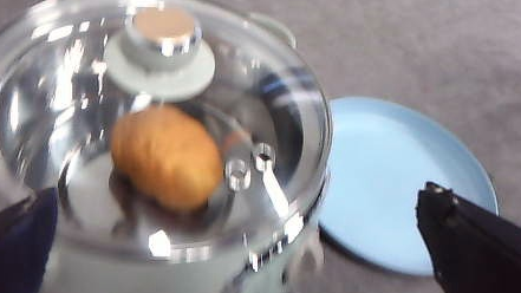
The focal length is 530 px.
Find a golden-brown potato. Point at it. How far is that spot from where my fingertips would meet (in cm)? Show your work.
Where the fingertips would meet: at (240, 202), depth ≈ 13.3 cm
Golden-brown potato: at (167, 152), depth ≈ 37.1 cm
Forward = object depth - fingertip depth = 37.1 - 13.3 = 23.8 cm
Right of the fingertips ≈ -5.1 cm
Down from the fingertips ≈ 1.4 cm
Straight-line distance = √(forward² + right² + down²) = √(23.8² + (-5.1)² + 1.4²) = 24.4 cm
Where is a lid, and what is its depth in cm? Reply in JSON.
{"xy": [83, 60], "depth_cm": 41.5}
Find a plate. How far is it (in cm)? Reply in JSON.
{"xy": [390, 149], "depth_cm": 55.2}
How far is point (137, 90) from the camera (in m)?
0.318
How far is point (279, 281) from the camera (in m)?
0.342
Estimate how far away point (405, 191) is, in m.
0.512
